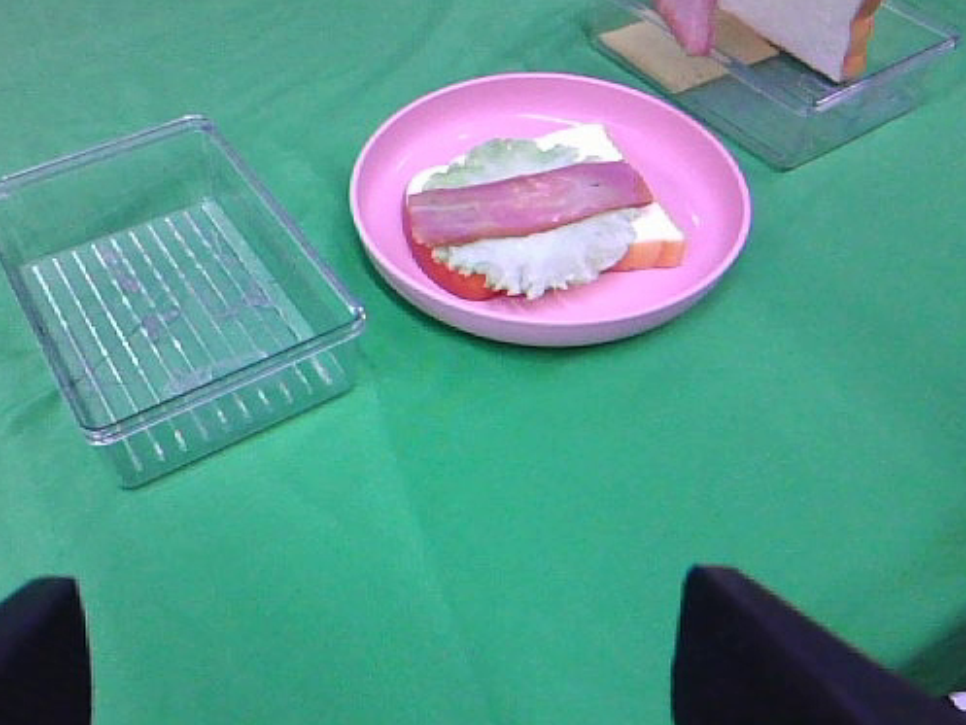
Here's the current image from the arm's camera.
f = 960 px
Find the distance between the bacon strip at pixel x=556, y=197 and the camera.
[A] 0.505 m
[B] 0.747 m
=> [A] 0.505 m
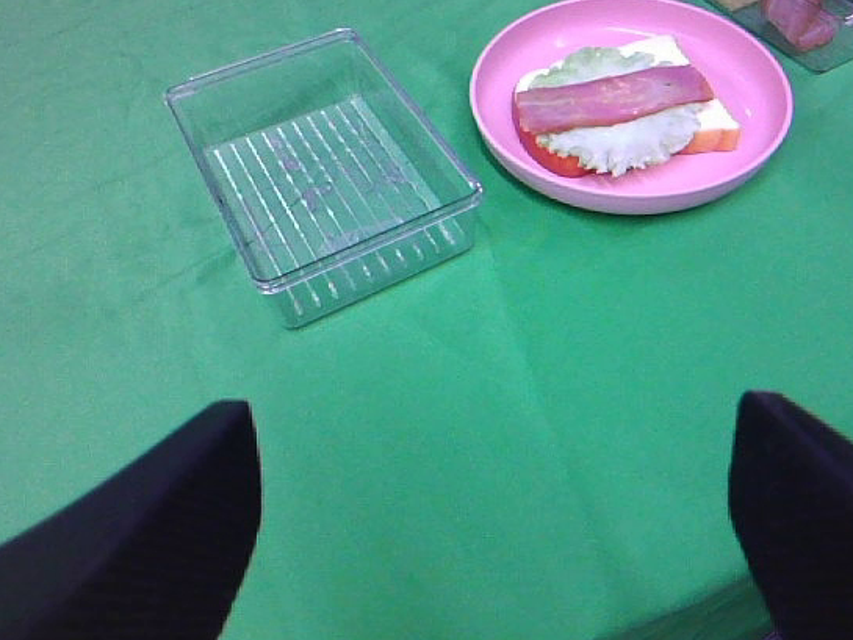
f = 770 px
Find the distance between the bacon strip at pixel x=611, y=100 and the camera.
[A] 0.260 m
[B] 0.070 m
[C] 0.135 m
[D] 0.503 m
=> [D] 0.503 m
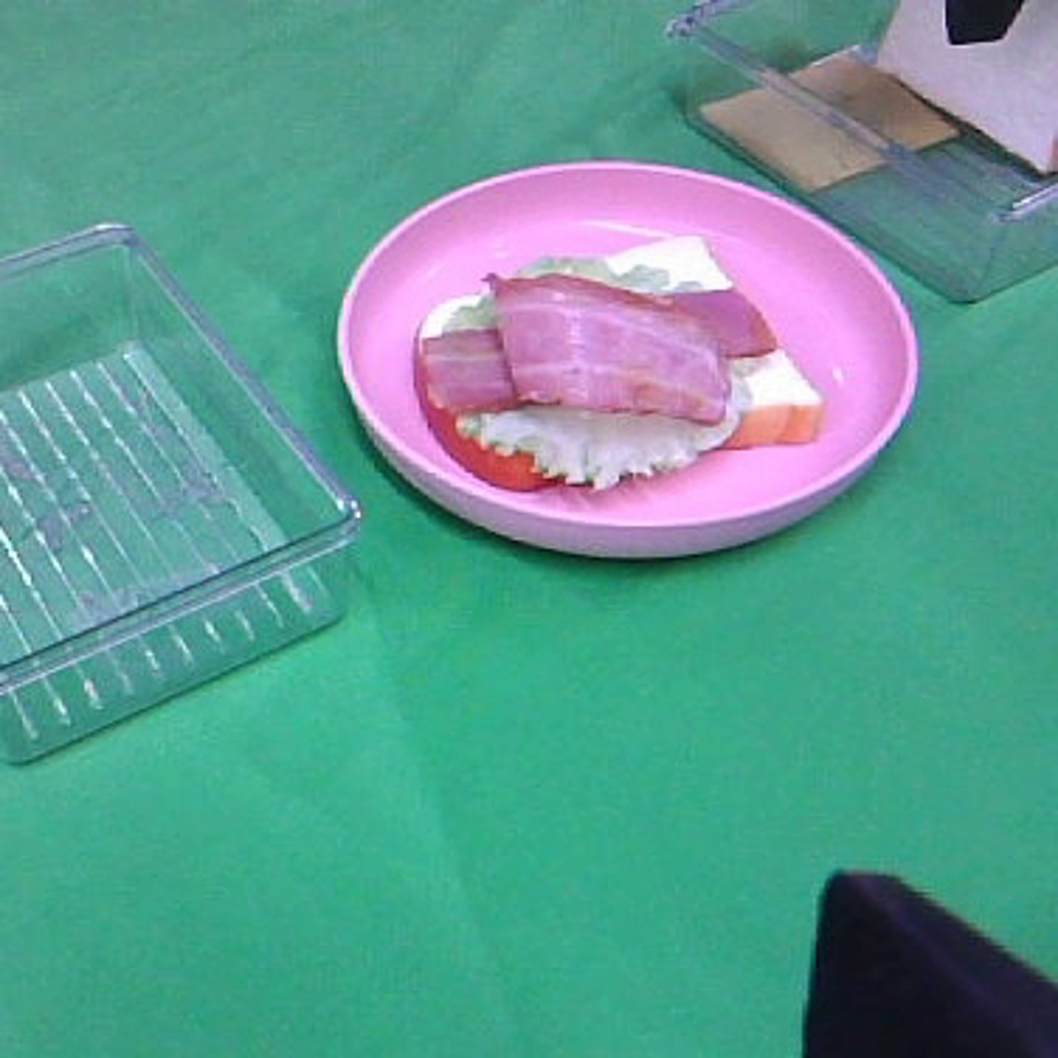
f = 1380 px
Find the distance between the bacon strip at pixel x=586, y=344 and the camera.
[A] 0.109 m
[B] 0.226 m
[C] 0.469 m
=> [C] 0.469 m
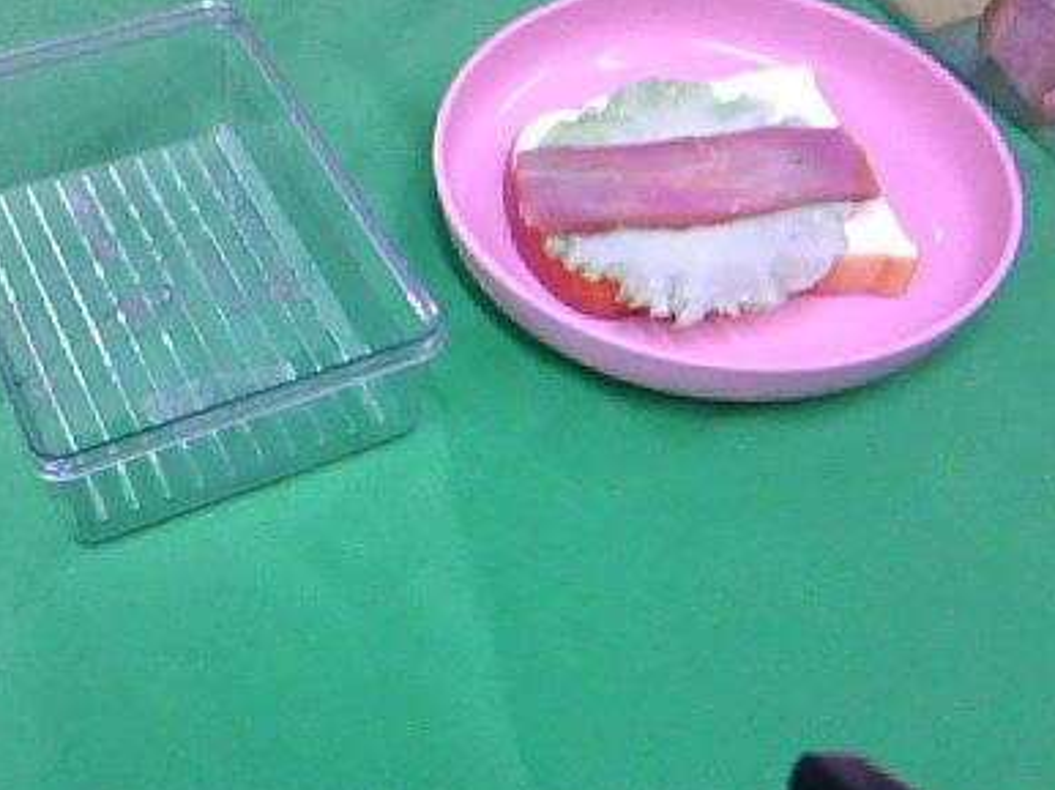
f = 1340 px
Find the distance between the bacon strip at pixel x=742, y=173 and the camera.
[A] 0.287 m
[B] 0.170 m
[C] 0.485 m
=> [C] 0.485 m
